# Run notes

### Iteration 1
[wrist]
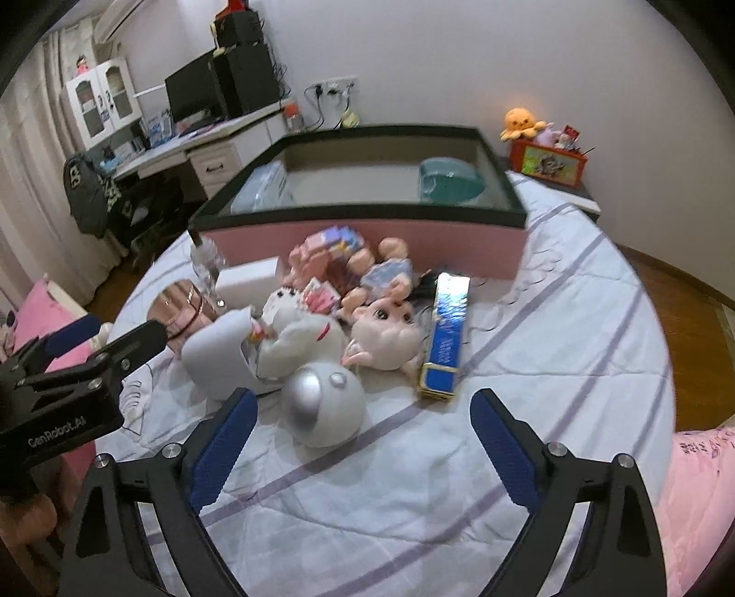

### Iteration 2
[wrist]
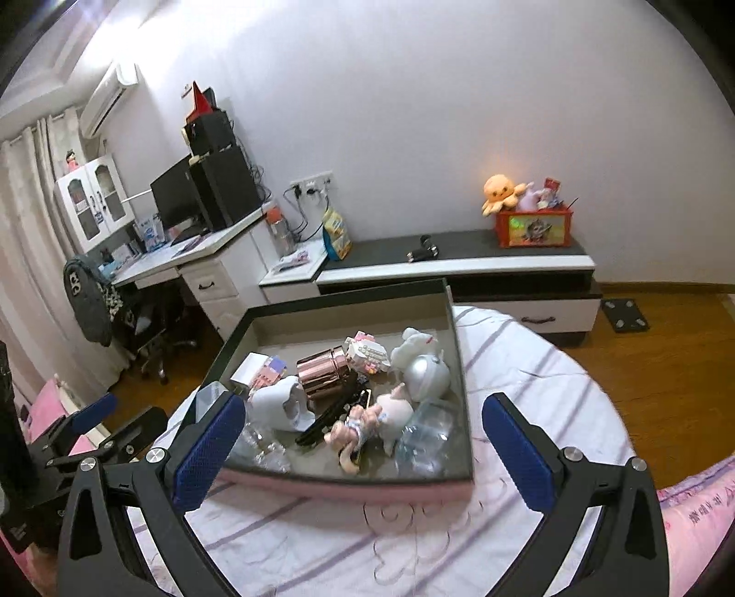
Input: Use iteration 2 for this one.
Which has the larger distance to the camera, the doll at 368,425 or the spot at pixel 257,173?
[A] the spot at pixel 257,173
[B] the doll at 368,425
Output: [A]
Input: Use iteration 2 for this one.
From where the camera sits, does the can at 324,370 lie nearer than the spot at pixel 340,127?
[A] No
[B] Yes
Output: [B]
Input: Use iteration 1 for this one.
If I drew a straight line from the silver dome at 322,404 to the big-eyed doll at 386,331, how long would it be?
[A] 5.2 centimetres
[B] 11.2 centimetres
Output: [A]
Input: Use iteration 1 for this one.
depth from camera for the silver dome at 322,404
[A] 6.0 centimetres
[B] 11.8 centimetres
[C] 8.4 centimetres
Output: [B]
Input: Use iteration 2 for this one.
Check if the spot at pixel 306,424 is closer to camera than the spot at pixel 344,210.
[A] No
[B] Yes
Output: [B]
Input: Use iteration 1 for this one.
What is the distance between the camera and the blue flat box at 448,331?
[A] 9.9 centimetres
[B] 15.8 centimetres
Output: [B]
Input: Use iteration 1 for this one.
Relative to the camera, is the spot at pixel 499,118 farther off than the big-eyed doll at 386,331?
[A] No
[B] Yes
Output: [B]
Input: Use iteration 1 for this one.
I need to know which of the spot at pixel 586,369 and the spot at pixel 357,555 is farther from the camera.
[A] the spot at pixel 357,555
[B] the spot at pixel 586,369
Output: [B]
